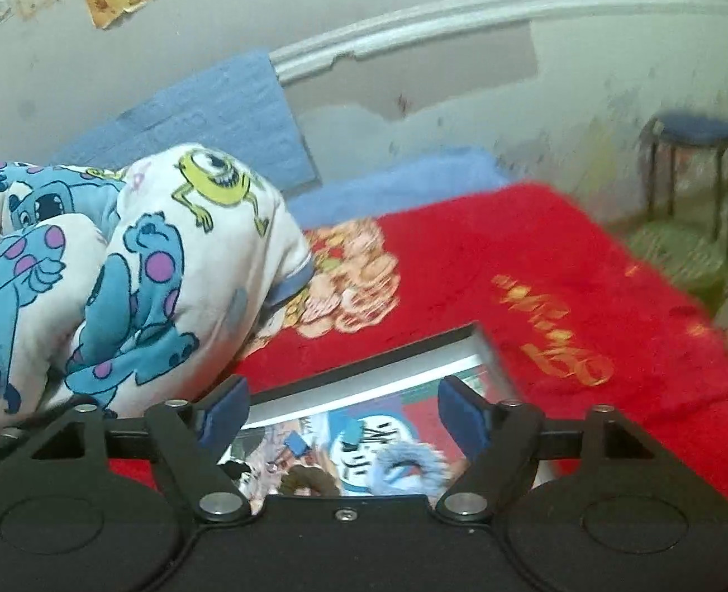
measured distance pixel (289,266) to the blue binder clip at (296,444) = 0.295 metres
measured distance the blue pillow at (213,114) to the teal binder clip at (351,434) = 0.961 metres
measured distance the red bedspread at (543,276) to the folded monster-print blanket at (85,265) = 0.572 metres
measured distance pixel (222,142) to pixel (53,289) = 0.754 metres
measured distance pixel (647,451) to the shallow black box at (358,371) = 0.337 metres
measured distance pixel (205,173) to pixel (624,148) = 1.294 metres
